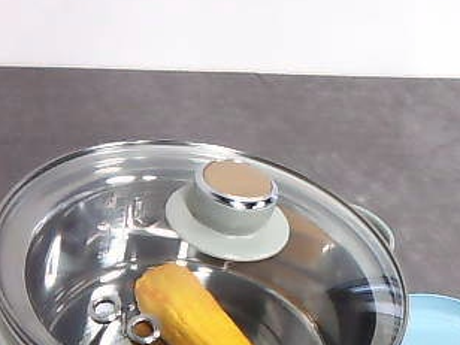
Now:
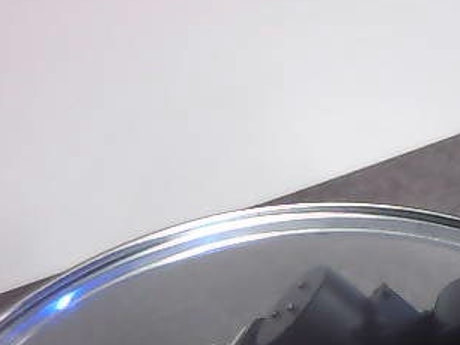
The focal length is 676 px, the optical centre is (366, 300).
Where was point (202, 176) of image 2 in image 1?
[208, 17]
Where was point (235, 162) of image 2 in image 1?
[246, 14]
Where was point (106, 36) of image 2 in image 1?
out of view
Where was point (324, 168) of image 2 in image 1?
[332, 60]
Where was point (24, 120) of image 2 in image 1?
out of view
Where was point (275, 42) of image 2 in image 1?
out of view
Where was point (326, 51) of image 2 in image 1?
out of view
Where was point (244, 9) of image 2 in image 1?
out of view
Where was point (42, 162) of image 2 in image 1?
out of view
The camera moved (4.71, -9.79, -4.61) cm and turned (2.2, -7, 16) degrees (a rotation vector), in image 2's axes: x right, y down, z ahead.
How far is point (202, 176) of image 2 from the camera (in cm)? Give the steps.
Same point in image 1: (208, 17)
Lens distortion: small
Without the rotation = (208, 17) rotated by (-2.2, 7, -16) degrees = (229, 95)
Disparity in y = 95 - 176 = -81 px
Pixels from centre = 95 - 300 = -205 px
Depth = (focal length * move down - pixels from centre * move ahead) / disparity = (676 * (-9.79) - (-205) * (-4.61)) / (-81) = (-6618.04 - 945.05) / (-81) = -7563.09 / (-81) = 93.4 cm
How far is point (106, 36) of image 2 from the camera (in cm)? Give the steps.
Same point in image 1: out of view, so can't triangulate
Depth ≈ 76.3 cm
